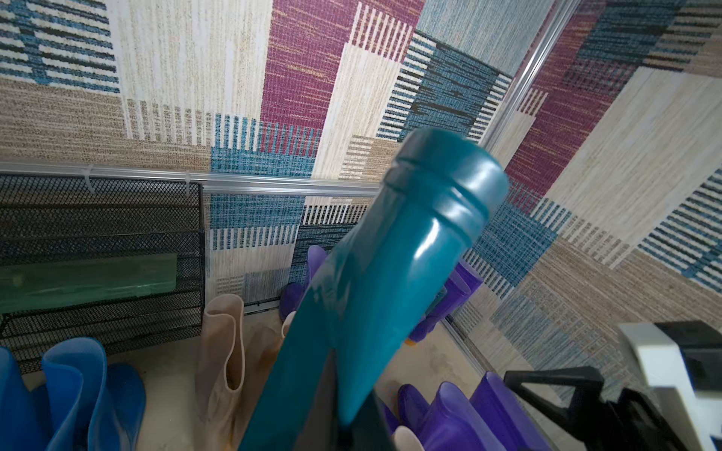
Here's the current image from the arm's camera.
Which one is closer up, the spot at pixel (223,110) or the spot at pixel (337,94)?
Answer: The spot at pixel (223,110).
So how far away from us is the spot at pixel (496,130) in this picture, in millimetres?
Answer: About 783 millimeters.
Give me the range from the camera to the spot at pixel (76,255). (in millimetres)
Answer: About 424 millimeters.
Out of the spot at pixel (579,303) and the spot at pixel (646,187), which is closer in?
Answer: The spot at pixel (646,187).
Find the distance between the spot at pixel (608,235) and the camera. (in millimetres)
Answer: About 583 millimeters.
